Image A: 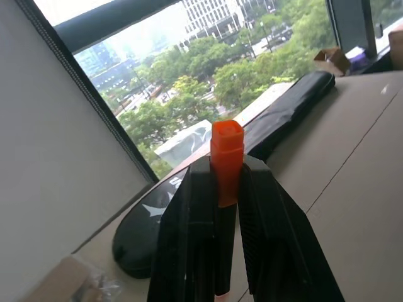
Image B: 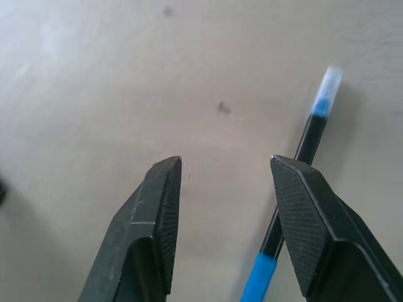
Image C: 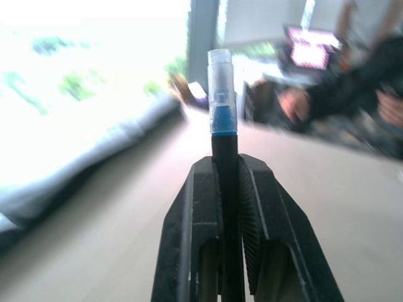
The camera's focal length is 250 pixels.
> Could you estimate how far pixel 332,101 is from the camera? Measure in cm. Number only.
85.5
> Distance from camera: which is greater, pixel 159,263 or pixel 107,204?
pixel 107,204
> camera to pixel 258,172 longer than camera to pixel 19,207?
No.
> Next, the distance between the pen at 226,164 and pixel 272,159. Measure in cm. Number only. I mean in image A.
37.5
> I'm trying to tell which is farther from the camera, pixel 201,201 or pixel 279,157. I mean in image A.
pixel 279,157
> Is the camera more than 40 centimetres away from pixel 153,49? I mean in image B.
No.
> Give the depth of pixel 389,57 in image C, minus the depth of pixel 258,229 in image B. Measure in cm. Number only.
68.3
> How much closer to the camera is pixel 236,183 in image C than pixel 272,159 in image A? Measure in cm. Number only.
35.3
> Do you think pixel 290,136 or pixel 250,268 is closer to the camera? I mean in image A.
pixel 250,268
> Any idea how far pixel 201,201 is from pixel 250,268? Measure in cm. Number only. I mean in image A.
2.5
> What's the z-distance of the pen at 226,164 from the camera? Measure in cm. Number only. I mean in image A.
8.3
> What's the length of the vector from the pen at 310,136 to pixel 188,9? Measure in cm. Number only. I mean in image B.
11.2
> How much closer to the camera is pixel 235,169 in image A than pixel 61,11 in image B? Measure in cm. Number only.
8.0
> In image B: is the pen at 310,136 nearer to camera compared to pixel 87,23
Yes.
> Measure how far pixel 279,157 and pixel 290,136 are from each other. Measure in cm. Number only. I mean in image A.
5.9
